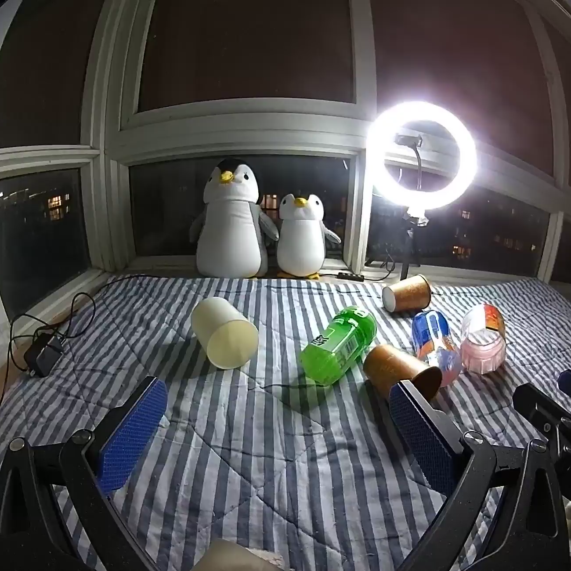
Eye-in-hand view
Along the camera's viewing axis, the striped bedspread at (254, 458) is 23.5 centimetres out.
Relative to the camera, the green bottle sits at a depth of 31.6 centimetres.
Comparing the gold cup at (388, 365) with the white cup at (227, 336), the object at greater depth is the white cup.
